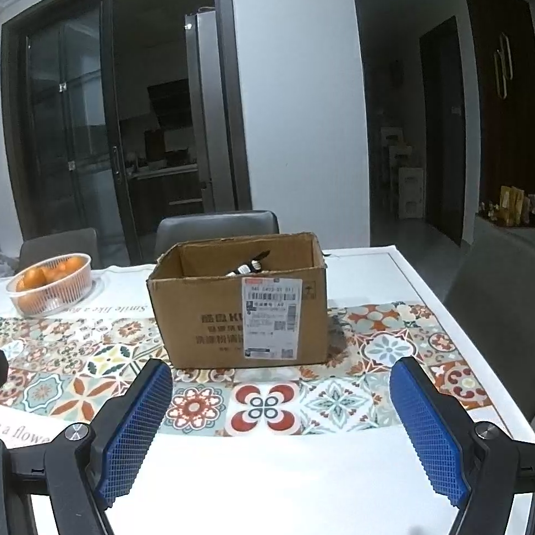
Input: From where this photo was taken, how far away is the cardboard box at pixel [199, 306]?
Output: 43.1cm
Input: I'm wondering whether the cardboard box at pixel [199, 306] is less wide than 9cm. Answer yes or no.
Output: no
